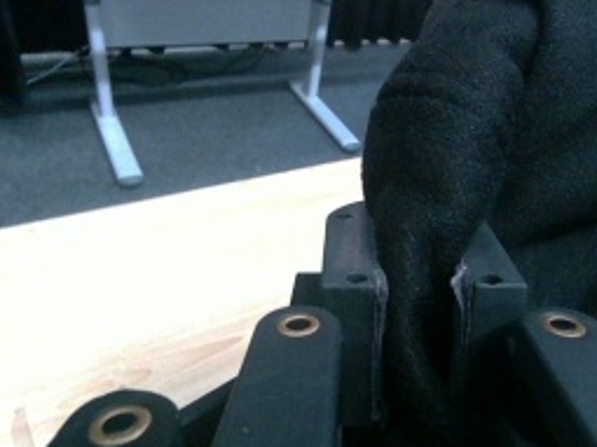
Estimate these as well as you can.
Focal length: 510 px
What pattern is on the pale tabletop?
Light wood grain

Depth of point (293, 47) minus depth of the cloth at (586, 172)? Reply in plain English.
It's 90.6 in farther away.

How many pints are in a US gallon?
There are eight pints in a US gallon.

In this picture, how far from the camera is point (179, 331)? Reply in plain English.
It's about 16.5 in away.

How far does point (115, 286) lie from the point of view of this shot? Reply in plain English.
About 17.7 in.

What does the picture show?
A black robotic gripper is pinching dark fabric over a pale wooden surface, with metal legs standing on a grey floor behind.

